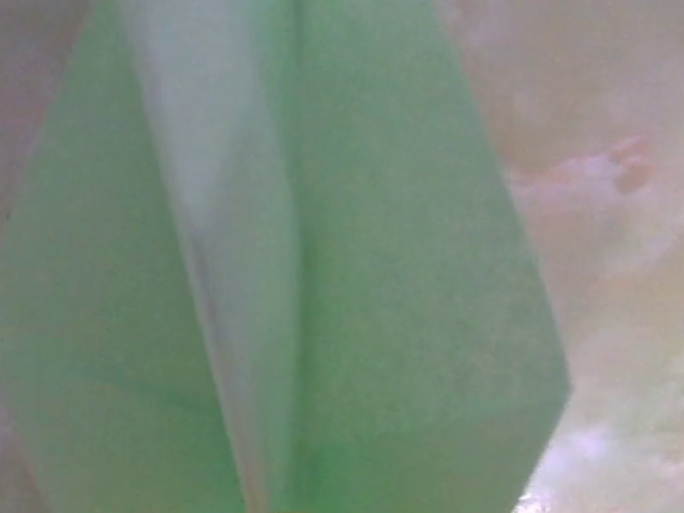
Q: Say which is nearer to the lens: pixel (632, 432) or pixel (156, 510).
A: pixel (156, 510)
Q: Is pixel (537, 255) less than 6 cm away from where the picture was taken? Answer yes or no.
A: No
Q: Pixel (156, 510) and pixel (374, 149): distance, in centimeters? Number only.
A: 7.1
Q: what depth is pixel (272, 454) at
Answer in centimeters. Number only.
A: 11.3
Q: camera to pixel (141, 288) distance pls
Answer in centimeters. Number only.
A: 10.8
Q: need distance pixel (537, 255) to pixel (141, 288)
Answer in centimeters. Number only.
A: 7.0
